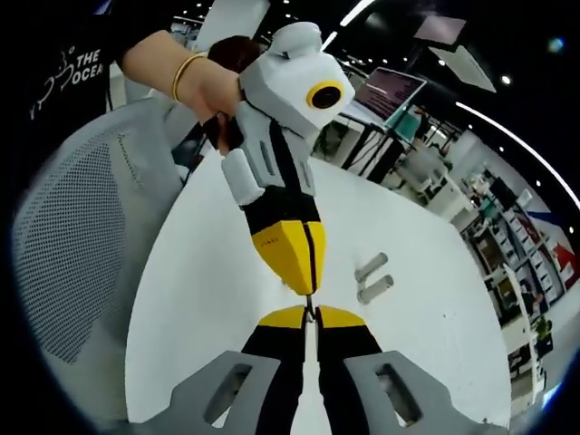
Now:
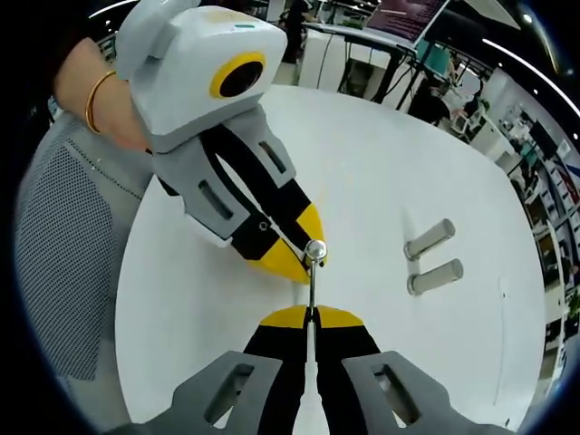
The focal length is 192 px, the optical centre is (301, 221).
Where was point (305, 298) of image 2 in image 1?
[290, 296]
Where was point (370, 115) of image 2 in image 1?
[336, 176]
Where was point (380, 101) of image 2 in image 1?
[346, 168]
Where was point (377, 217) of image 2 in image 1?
[336, 252]
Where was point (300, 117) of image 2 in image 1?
hidden
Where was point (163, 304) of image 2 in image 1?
[187, 291]
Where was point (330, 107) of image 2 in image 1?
hidden
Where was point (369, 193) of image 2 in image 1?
[331, 237]
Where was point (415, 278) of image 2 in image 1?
[362, 292]
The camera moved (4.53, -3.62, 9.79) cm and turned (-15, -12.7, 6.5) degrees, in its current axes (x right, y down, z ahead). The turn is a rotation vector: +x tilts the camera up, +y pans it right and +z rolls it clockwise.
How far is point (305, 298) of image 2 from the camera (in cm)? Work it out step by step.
Same point in image 1: (290, 296)
Lens distortion: small
Corrected for the turn = (290, 296) rotated by (15, 12.7, -6.5) degrees = (338, 241)
Parallax in y = 241 − 298 = -57 px
Pixels from centre = 241 − 221 = 20 px
Depth = (focal length × move down − pixels from centre × move ahead) / parallax = (192 × (-3.62) − 20 × 9.79) / (-57) = (-695.04 − 195.8) / (-57) = -890.84 / (-57) = 15.6 cm
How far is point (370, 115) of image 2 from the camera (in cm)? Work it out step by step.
Same point in image 1: (336, 176)
Lens distortion: too large to triangulate
Depth ≈ 33.9 cm
